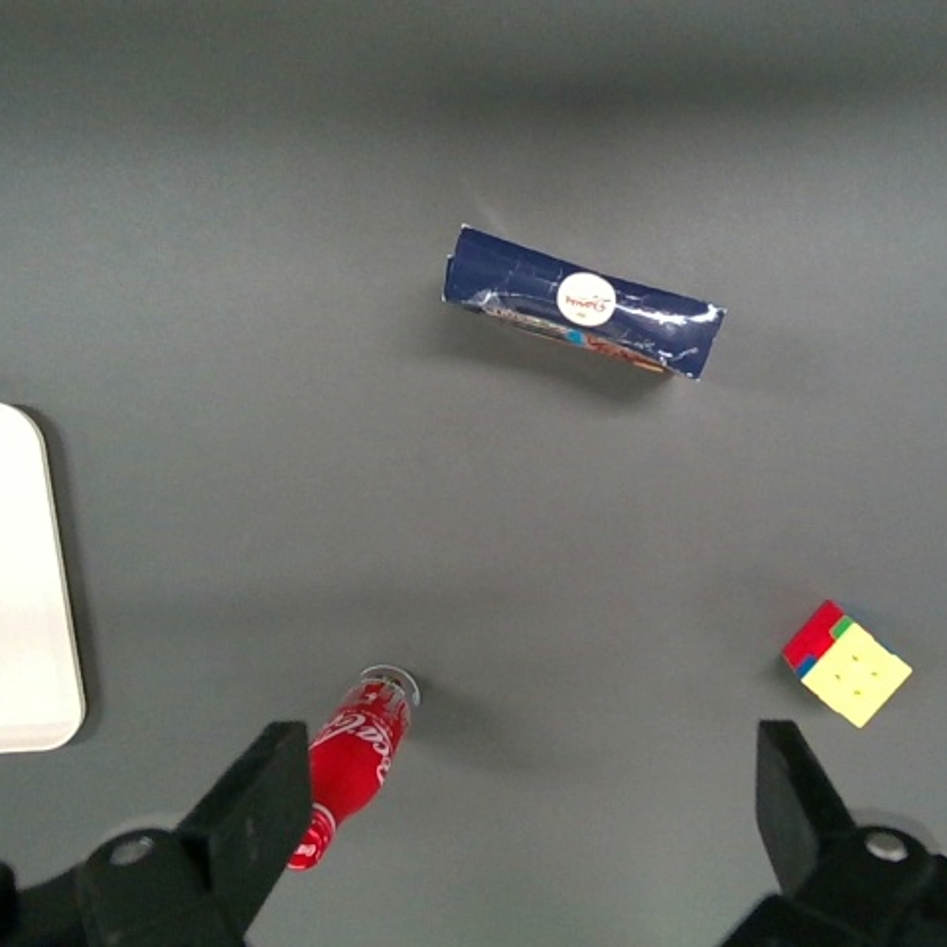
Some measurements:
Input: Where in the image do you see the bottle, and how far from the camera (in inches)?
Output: (348,778), 17.9 in
